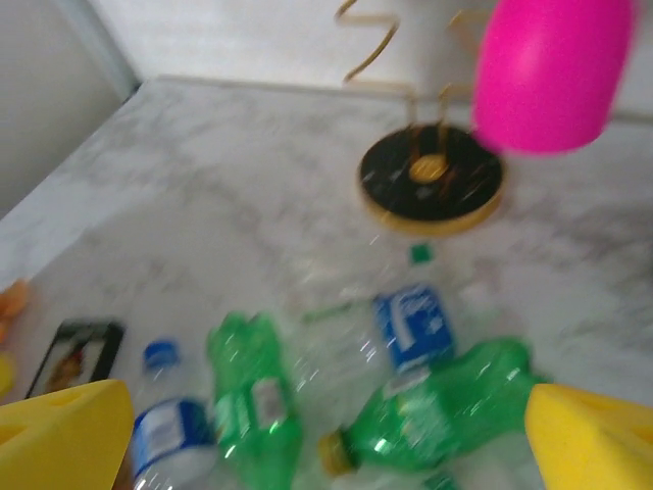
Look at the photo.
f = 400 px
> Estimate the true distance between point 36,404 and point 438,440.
22.9 cm
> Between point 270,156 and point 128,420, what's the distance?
46.4 cm
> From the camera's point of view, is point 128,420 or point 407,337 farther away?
point 407,337
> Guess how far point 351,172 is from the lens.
47.8 cm
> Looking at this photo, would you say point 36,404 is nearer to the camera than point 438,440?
yep
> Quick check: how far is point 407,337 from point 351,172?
25.0 cm
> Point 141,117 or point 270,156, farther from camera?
point 141,117
